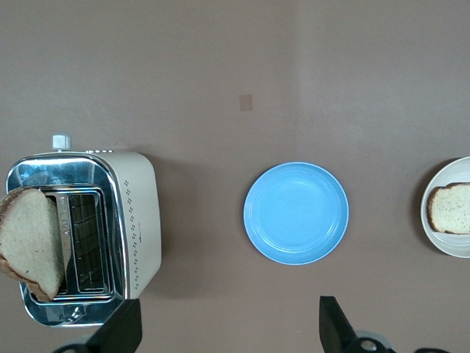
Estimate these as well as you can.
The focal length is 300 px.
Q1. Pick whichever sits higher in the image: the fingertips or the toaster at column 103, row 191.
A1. The toaster at column 103, row 191.

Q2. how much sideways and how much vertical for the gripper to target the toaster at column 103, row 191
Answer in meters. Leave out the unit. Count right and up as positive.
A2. -0.188, 0.040

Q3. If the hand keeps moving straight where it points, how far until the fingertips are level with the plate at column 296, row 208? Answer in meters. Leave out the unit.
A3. 0.420

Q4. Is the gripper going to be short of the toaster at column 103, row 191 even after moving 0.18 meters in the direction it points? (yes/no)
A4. Yes.

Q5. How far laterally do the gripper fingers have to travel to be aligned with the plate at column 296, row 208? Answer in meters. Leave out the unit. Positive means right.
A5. 0.097

